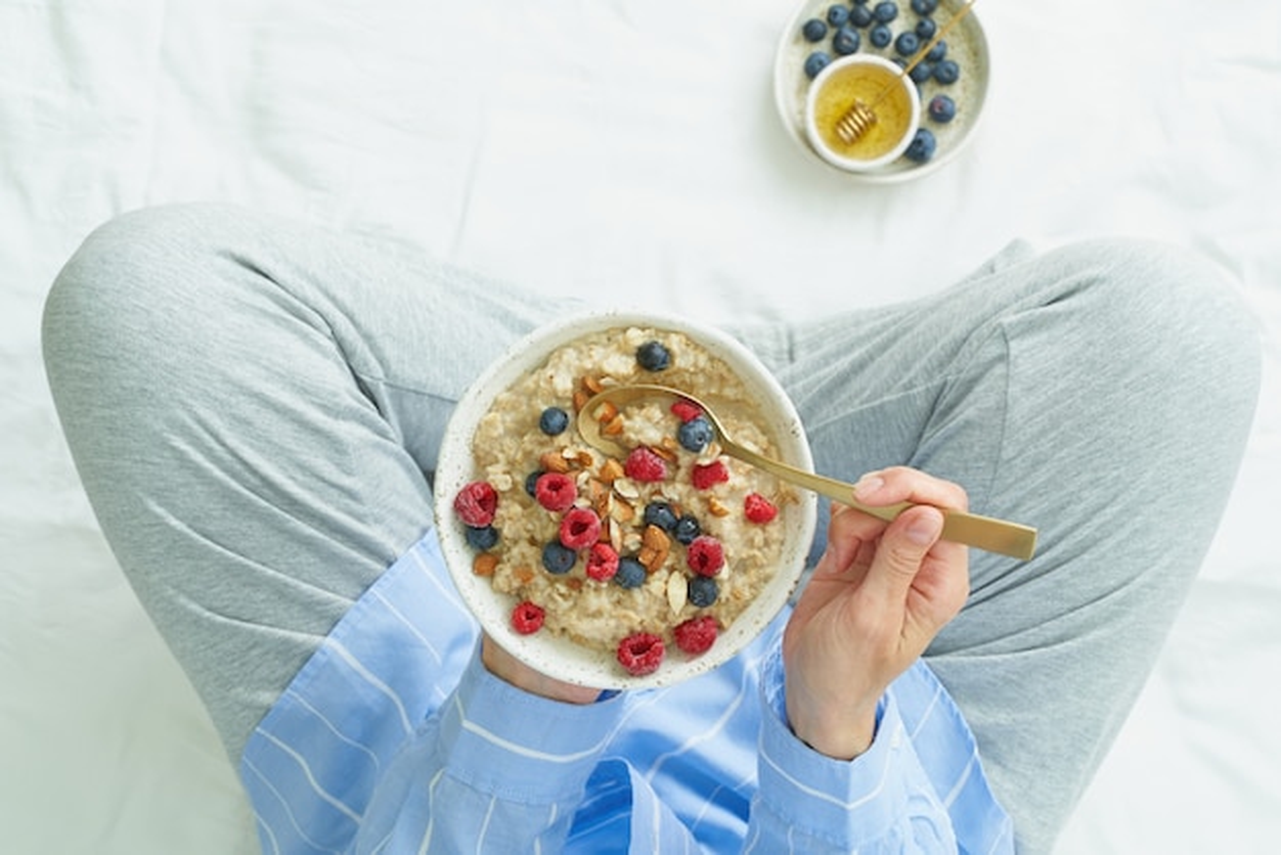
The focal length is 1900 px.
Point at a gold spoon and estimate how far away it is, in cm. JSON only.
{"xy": [819, 483], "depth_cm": 78.6}
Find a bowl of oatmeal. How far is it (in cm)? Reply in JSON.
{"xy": [627, 512], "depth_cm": 80.0}
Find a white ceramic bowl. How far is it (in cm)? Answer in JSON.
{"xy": [569, 651], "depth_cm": 81.7}
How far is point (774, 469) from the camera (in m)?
0.797
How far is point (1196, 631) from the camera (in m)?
1.206
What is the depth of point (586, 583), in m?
0.808
